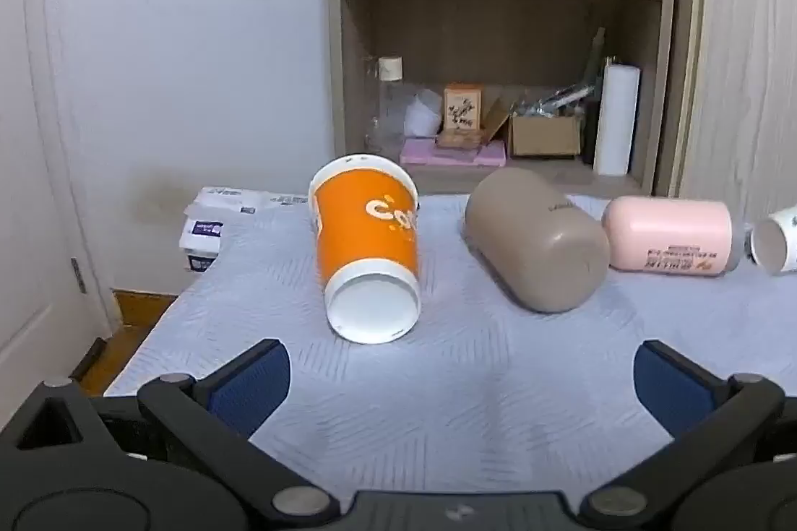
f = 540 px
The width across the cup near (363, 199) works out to 7 cm.
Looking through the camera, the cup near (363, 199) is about 38 cm away.
